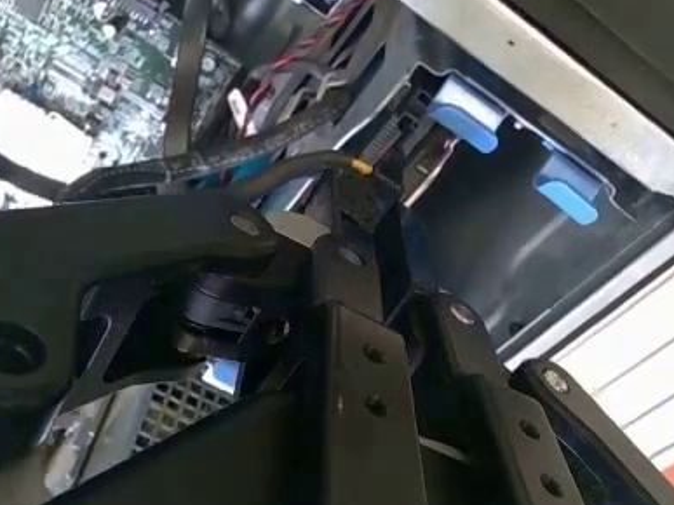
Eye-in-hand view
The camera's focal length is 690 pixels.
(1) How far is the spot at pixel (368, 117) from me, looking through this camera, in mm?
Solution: 156 mm
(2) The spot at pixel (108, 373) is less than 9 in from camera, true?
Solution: Yes
